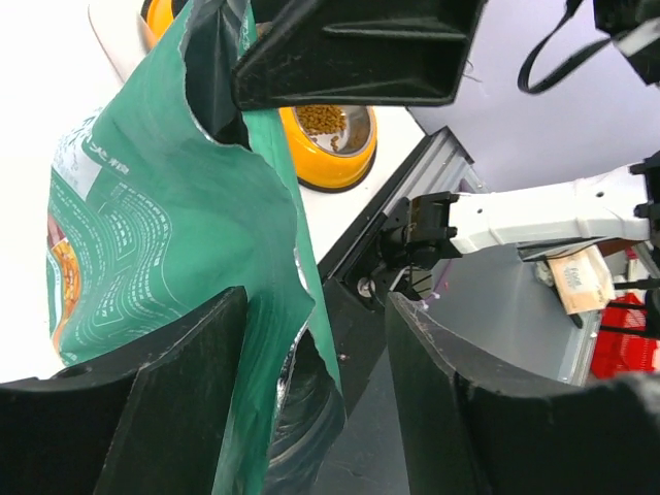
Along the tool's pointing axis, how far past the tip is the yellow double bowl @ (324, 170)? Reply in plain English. Approximately 0.368 meters.
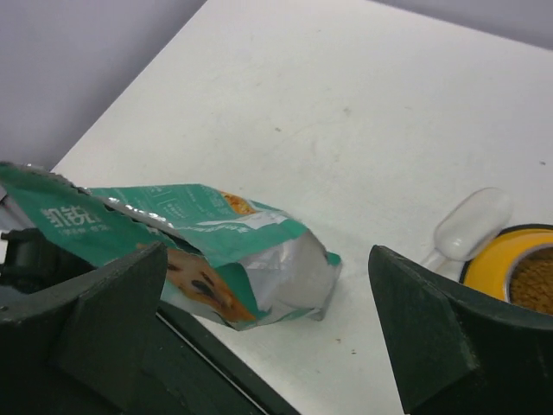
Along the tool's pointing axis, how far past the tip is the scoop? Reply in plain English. Approximately 0.219 meters.
